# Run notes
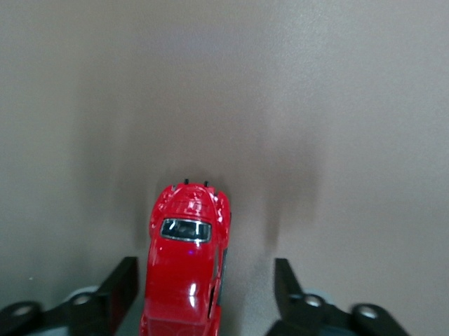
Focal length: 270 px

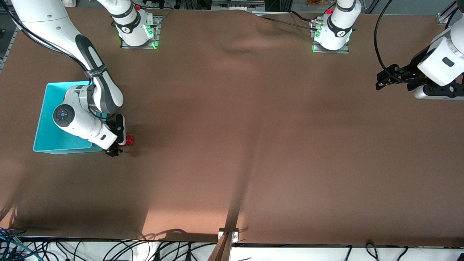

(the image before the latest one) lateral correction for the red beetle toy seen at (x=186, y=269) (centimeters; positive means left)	+0.8
